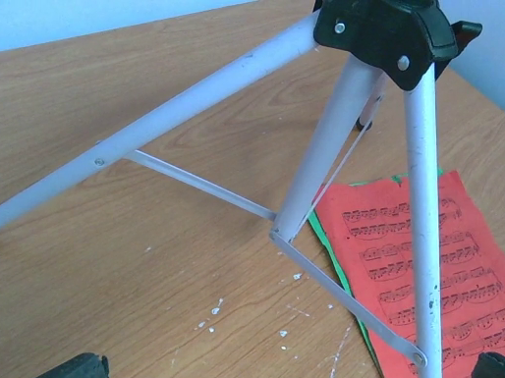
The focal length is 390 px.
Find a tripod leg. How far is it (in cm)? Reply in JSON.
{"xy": [420, 102], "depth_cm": 16.4}
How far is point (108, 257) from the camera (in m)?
0.317
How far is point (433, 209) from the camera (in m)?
0.183
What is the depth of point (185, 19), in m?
0.514
